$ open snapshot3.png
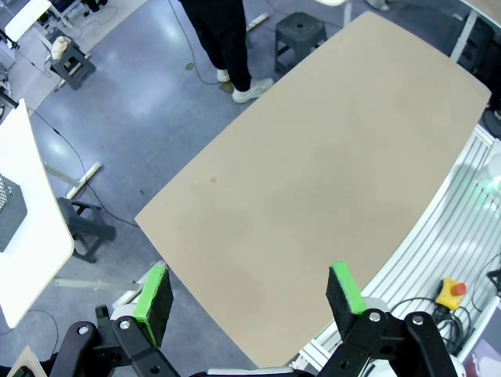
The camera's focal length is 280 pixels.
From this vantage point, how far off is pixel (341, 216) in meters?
Somewhere near 0.714 m.
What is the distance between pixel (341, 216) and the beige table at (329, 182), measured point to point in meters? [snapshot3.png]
approx 0.100 m
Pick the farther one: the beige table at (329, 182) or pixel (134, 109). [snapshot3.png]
Pixel (134, 109) lies farther out.
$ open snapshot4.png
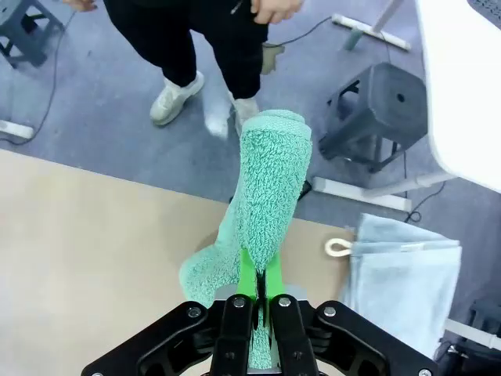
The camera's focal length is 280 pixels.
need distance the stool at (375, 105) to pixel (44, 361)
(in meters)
About 1.070 m, straight-line.
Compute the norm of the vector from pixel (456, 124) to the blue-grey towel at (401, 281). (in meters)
~0.279 m
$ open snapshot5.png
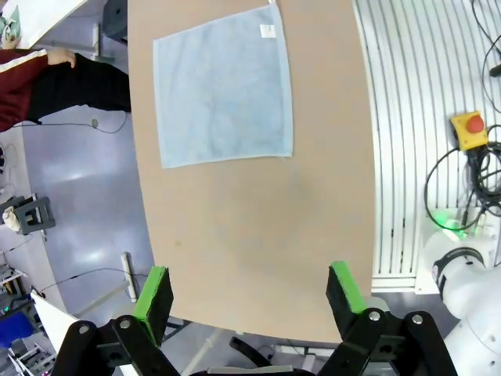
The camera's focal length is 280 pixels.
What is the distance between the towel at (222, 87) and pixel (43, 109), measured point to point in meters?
I'd say 0.893 m.
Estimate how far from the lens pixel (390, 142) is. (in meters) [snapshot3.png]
0.749 m, roughly.
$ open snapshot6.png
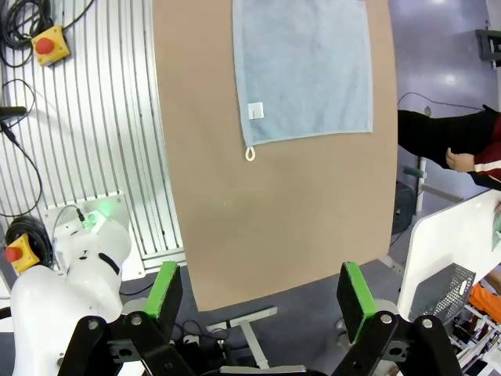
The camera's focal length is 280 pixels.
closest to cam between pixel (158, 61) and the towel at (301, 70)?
It's pixel (158, 61).
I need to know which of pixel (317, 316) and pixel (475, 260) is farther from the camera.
The farther one is pixel (317, 316).
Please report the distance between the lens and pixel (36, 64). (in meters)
The camera is 0.500 m from pixel (36, 64).
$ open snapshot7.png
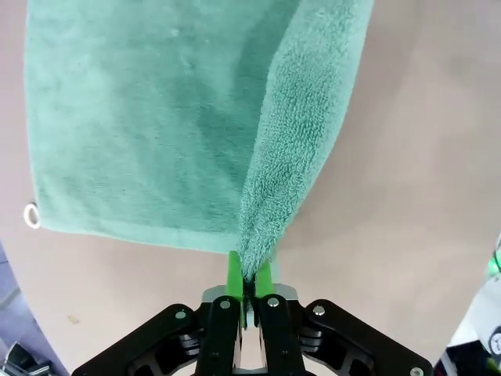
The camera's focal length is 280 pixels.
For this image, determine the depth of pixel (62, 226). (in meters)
Close to 0.248 m.
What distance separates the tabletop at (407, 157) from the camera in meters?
About 0.194 m from the camera.
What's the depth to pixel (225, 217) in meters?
Estimated at 0.225 m.
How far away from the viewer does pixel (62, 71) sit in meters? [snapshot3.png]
About 2.250 m.
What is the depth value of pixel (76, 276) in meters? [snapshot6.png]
I'd estimate 0.446 m.
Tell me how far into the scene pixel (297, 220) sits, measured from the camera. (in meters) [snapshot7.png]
Close to 0.221 m.
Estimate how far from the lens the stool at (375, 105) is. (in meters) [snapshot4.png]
It's roughly 0.864 m from the lens.
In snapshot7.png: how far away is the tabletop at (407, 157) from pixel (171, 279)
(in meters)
Close to 0.233 m.
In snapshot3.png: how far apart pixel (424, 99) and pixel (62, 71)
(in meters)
I get 3.020 m.
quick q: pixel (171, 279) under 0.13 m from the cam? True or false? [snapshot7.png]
false
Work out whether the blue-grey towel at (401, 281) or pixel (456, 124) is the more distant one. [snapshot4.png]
It's pixel (456, 124).
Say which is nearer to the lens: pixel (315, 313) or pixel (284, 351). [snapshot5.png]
That would be pixel (315, 313).
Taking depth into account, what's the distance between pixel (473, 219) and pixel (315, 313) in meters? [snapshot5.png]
That's roughly 0.456 m.
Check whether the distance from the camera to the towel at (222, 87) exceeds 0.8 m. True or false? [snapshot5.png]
false
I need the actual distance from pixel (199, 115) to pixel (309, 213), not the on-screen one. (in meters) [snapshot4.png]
About 0.661 m apart.
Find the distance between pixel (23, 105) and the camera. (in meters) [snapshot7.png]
Pixel (23, 105) sits about 0.207 m away.
